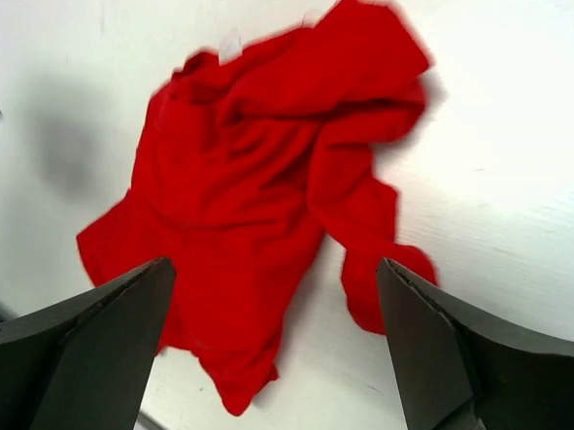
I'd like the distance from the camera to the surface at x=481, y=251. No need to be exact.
10 in

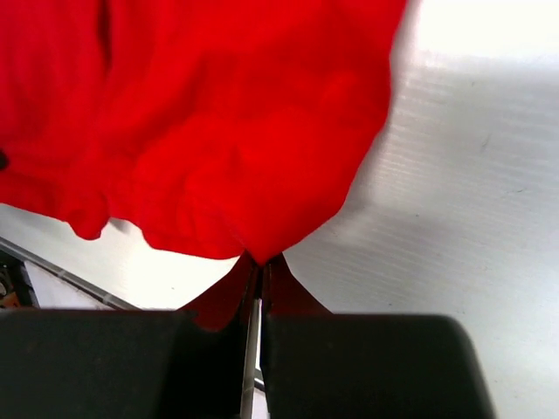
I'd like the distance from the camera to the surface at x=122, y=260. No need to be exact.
9 in

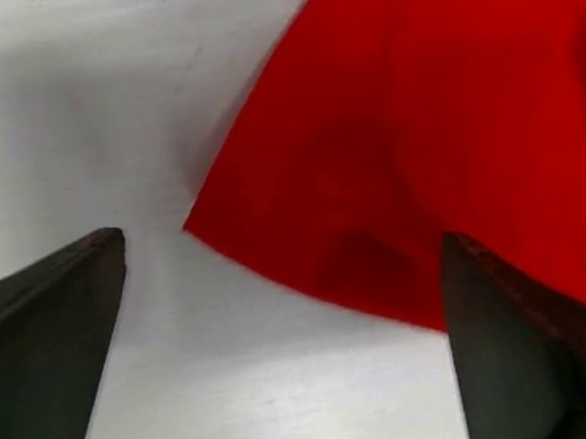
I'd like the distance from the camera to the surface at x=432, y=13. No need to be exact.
5 in

